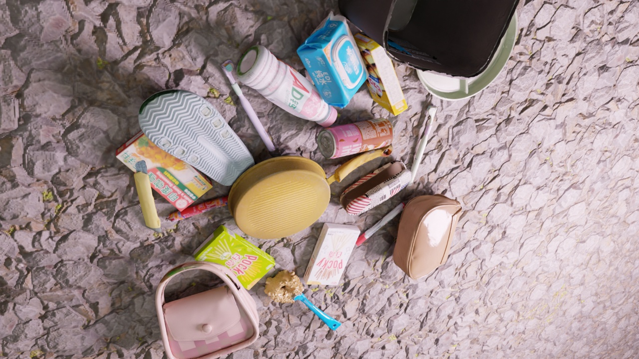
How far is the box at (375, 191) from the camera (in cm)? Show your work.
Edges: (343, 207), (408, 169)
True size ≈ 16.0 cm
Apparent size = √((408 - 343)² + (207 - 169)²) = 75 px
Focal length ≈ 460 px
Distance from the camera = focal length · true size / apparent size = 460 · 16.0 / 75 = 98.1 cm
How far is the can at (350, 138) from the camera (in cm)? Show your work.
Edges: (317, 146), (392, 129)
True size ≈ 14.6 cm
Apparent size = √((392 - 317)² + (146 - 129)²) = 77 px
Distance from the camera = focal length · true size / apparent size = 460 · 14.6 / 77 = 87.2 cm
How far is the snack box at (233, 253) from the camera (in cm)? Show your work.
Edges: (205, 240), (263, 276)
True size ≈ 14.2 cm
Apparent size = √((263 - 205)² + (276 - 240)²) = 68 px
Distance from the camera = focal length · true size / apparent size = 460 · 14.2 / 68 = 96.1 cm
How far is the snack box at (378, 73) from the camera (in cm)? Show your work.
Edges: (367, 36), (395, 115)
True size ≈ 15.0 cm
Apparent size = √((395 - 367)² + (115 - 36)²) = 84 px
Distance from the camera = focal length · true size / apparent size = 460 · 15.0 / 84 = 82.1 cm
